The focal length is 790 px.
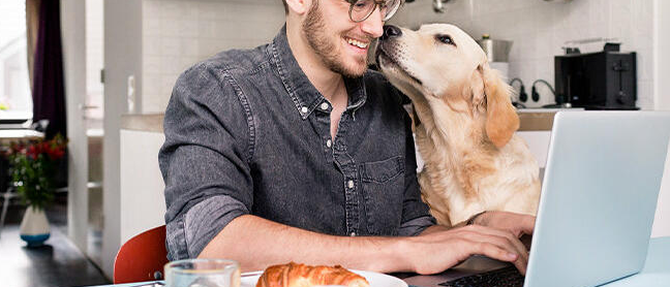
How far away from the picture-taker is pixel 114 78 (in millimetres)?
4645

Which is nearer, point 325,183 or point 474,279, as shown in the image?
point 474,279

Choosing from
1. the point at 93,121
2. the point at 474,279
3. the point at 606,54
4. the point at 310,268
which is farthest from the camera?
the point at 93,121

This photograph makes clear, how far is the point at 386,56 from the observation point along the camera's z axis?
1553 mm

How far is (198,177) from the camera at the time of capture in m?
1.22

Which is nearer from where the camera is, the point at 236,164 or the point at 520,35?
the point at 236,164

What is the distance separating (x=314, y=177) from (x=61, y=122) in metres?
9.04

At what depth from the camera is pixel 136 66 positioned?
403cm

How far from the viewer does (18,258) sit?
214 inches

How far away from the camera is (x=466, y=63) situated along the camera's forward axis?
1.52 meters

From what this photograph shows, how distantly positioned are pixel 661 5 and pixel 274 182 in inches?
71.2

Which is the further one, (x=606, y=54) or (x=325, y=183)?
(x=606, y=54)

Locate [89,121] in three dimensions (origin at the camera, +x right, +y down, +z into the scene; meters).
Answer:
(-1.73, -0.16, 5.58)

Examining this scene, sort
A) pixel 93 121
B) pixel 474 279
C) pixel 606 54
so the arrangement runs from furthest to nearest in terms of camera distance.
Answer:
1. pixel 93 121
2. pixel 606 54
3. pixel 474 279

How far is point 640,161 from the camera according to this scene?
1025mm

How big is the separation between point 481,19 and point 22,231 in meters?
4.04

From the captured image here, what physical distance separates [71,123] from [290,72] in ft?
17.9

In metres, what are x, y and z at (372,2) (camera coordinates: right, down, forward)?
(0.07, -0.25, 1.41)

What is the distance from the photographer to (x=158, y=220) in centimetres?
313

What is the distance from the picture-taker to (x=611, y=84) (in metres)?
2.70

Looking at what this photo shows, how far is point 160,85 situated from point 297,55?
8.49 feet

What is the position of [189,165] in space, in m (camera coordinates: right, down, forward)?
(-0.23, 0.03, 1.24)

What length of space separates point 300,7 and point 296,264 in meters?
0.71
